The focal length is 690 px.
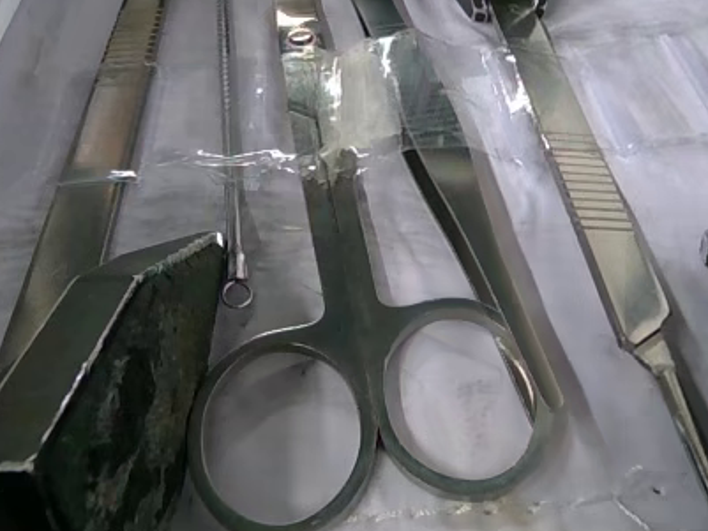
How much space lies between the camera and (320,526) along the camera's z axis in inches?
3.28

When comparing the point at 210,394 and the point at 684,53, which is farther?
the point at 684,53

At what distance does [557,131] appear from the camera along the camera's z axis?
0.116 m

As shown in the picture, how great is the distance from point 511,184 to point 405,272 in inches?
0.90

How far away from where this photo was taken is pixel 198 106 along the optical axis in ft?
0.410

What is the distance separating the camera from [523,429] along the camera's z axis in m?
0.088

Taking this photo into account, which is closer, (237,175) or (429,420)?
(429,420)

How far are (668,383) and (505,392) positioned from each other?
21 millimetres

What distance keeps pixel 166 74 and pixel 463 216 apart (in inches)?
2.54

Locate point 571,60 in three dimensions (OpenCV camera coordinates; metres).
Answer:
(0.041, -0.039, 0.127)

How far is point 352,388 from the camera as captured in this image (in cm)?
9.3

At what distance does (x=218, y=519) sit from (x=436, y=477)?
0.026m

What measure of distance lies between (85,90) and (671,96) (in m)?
0.106

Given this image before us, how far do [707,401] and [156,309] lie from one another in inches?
2.71

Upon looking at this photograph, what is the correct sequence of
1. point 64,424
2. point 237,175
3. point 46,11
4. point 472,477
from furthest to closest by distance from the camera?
point 46,11 → point 237,175 → point 472,477 → point 64,424

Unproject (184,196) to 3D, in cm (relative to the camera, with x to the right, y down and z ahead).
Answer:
(-2.7, -1.1, 11.3)

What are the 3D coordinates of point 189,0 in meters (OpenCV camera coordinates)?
(-0.034, -0.055, 0.141)

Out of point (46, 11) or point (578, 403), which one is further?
point (46, 11)

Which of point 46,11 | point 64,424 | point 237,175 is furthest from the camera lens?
point 46,11

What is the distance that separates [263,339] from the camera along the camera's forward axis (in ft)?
0.318

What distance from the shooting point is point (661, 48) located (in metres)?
0.127

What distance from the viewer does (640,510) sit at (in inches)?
3.16

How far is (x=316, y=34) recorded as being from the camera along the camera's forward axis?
5.21 inches
